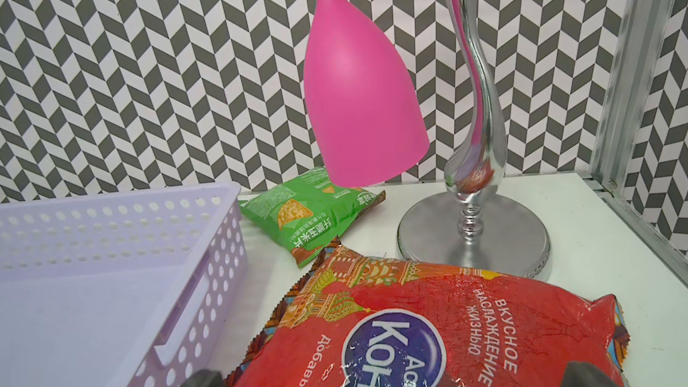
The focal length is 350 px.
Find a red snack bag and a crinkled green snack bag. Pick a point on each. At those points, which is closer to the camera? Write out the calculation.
Red snack bag: at (405, 373), depth ~ 19.4 cm
Crinkled green snack bag: at (304, 212), depth ~ 36.9 cm
Depths: 19.4 < 36.9
Closer to the camera: red snack bag
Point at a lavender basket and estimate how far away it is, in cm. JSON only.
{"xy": [29, 318], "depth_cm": 30.9}
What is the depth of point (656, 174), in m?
0.413
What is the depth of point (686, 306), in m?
0.282
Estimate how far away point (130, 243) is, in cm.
33.9
